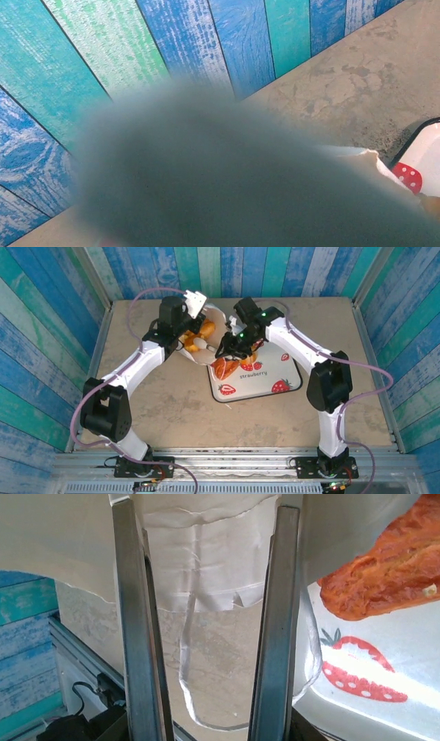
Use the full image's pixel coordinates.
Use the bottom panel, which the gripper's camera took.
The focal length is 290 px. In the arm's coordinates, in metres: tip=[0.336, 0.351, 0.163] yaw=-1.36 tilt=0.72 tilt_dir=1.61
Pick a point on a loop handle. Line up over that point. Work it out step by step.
Loop handle: at (186, 665)
Spot straight below the gripper: (211, 716)
Offset right in the picture: about -0.169 m
Offset up in the picture: about -0.111 m (measured in the arm's xy plane; from this camera angle, the point appears above the landing spot)
Picture right, in the arm's axes = (cos(yaw), sin(yaw)) = (cos(-1.36), sin(-1.36)) = (0.209, -0.978)
Picture up, in the arm's axes = (-sin(yaw), cos(yaw)) = (0.978, 0.209)
Move = offset right * picture right + offset up * picture up = -0.169 * (0.209, -0.978) + (-0.111) * (0.978, 0.209) = (-0.144, 0.142) m
Target = tip + move = (0.336, 0.351) + (-0.144, 0.142) = (0.192, 0.493) m
Length of the move = sqrt((-0.144)^2 + 0.142^2) = 0.202 m
Lined up before moving (within 0.02 m)? 0.202 >= 0.02, so no
